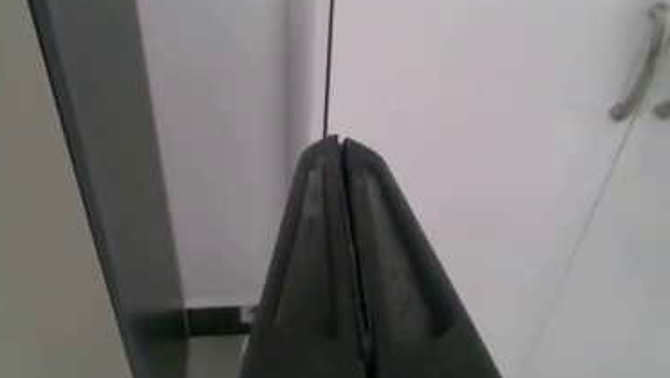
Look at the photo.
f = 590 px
Q: Range to point column 226, row 328? Roughly is fine.
A: ~1097 millimeters.
Q: Taking depth into account, what's the distance between point column 235, row 9 and point column 208, row 283? Roughly is fine.
A: ~493 millimeters.
Q: ok so point column 539, row 342 and point column 82, row 198, which one is further away from the camera in this shot
A: Point column 539, row 342.
Q: Point column 235, row 9 vs point column 208, row 283: is the first one farther from the camera? Return a boolean.
A: False
Q: Which sits further from the lens, point column 152, row 255 or point column 405, row 33?
A: Point column 152, row 255.
Q: How far does point column 405, row 33 sit from point column 152, row 255? Roughly is fine.
A: ~485 millimeters.
